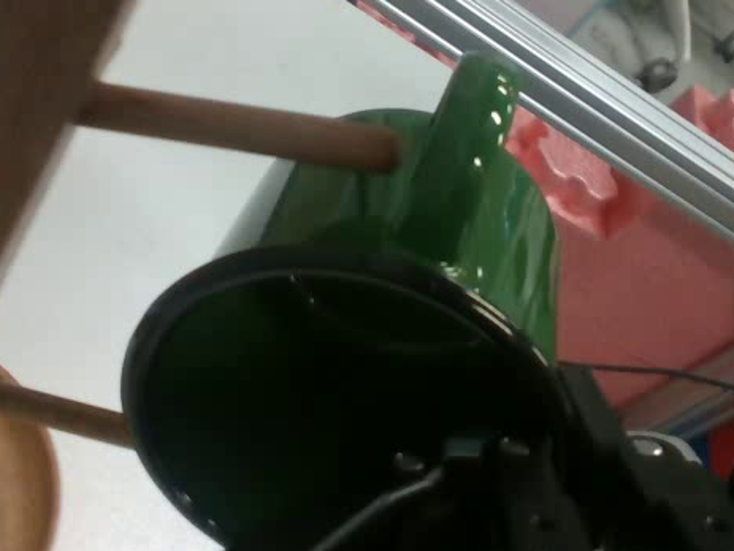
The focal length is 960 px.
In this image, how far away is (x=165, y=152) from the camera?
21.79 inches

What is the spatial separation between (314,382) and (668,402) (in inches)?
47.62

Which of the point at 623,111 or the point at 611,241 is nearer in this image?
the point at 623,111

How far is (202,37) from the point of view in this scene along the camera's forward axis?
61.3 centimetres

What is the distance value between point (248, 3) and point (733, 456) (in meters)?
0.954

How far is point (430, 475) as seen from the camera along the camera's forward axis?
137 millimetres

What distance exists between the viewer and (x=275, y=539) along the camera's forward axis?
120 millimetres

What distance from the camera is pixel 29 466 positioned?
16.68 inches

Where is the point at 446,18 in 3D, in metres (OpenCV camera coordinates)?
(0.075, -0.244, 0.897)

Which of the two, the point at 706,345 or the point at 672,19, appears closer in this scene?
the point at 706,345

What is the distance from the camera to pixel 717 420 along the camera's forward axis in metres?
1.298

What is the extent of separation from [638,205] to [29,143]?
0.970 m

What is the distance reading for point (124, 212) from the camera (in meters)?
0.519

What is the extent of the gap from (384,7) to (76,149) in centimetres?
44.2

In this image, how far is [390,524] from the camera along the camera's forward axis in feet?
0.427

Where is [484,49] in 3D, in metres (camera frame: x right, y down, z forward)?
(0.113, -0.219, 0.918)

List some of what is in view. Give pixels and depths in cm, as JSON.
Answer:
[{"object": "wooden peg", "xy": [238, 121], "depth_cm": 18.2}, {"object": "green mug", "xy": [359, 383], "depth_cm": 21.1}, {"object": "post", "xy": [10, 130], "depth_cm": 20.6}]

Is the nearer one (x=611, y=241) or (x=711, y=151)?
(x=711, y=151)
